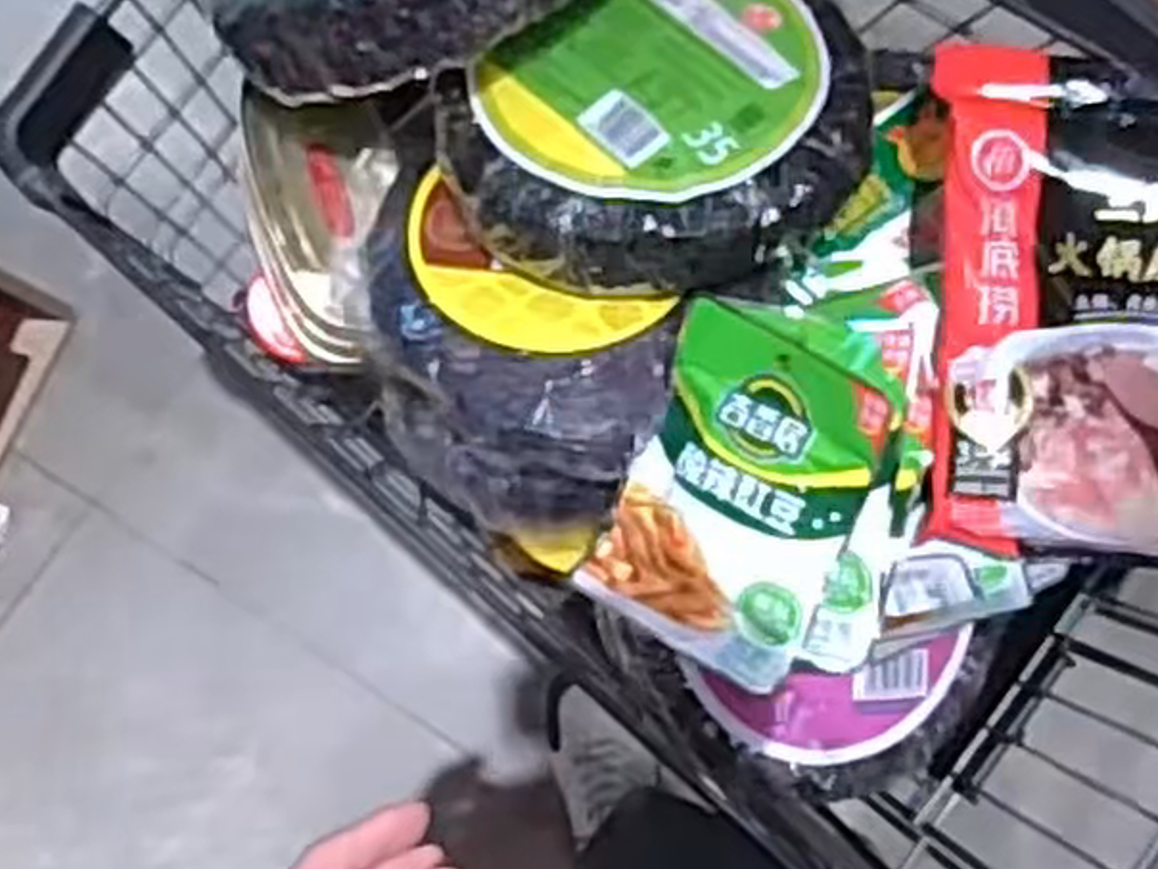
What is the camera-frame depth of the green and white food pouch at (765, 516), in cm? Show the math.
Edges: (874, 315), (723, 678)
Real size across the view ≈ 17.5 cm
Size in the image = √((874 - 723)² + (678 - 315)²) = 393 px
Focal length ≈ 1410 px
Distance from the camera = focal length · real size / size in the image = 1410 · 17.5 / 393 = 62.8 cm
